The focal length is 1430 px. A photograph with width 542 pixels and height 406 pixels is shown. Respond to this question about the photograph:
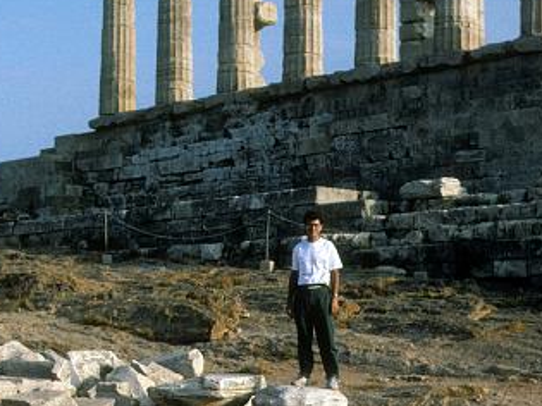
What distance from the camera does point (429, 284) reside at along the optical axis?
62.3ft

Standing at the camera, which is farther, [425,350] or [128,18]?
[128,18]

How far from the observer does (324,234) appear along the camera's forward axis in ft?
71.9

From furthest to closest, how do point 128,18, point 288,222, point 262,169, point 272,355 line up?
point 128,18
point 262,169
point 288,222
point 272,355

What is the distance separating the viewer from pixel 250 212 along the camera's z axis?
24063 millimetres

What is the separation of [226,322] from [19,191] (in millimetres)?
18110

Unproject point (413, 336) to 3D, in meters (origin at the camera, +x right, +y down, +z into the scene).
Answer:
(1.62, 1.51, 16.25)

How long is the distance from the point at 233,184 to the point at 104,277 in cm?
830

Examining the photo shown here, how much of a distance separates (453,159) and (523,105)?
5.39ft

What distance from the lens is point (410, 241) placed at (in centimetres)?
2037

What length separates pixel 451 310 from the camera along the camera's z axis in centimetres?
1738

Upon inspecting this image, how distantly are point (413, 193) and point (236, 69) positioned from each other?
1080 cm

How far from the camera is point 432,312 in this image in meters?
17.3

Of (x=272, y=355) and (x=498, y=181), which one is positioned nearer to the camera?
(x=272, y=355)

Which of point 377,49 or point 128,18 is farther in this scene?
point 128,18

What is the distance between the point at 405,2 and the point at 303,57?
24.6ft

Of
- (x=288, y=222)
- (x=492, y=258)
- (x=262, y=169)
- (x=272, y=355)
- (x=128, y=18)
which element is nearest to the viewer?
(x=272, y=355)

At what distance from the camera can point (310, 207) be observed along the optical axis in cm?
2316

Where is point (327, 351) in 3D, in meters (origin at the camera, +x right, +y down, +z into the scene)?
(0.50, 1.32, 12.67)

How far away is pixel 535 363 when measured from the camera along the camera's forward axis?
48.3 feet

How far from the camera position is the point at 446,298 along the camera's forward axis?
18059 millimetres

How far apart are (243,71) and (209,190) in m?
3.29

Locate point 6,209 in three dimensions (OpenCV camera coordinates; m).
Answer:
(-6.16, 0.14, 33.23)
